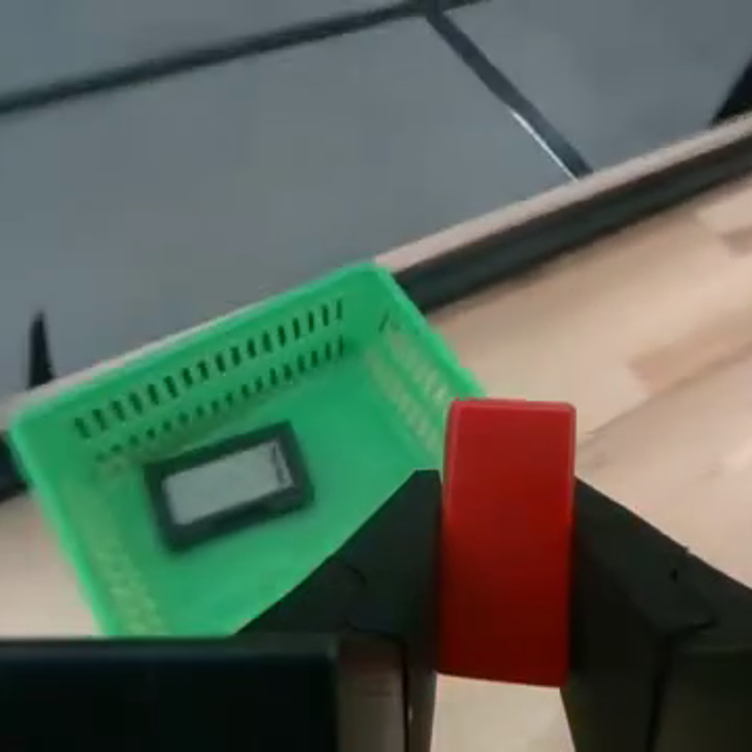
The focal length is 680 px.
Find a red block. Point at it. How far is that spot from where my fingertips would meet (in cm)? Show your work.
Where the fingertips would meet: pixel (493, 501), depth ≈ 11.0 cm
Red block: pixel (504, 537), depth ≈ 8.3 cm
Forward = object depth - fingertip depth = 8.3 - 11.0 = -2.7 cm
Right of the fingertips ≈ -0.1 cm
Down from the fingertips ≈ 0.0 cm
Distance = sqrt(forward^2 + right^2 + down^2) = sqrt((-2.7)^2 + (-0.1)^2 + 0.0^2) = 2.7 cm
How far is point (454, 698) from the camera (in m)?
0.26
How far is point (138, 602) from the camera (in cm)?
24.8
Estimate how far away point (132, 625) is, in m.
0.23
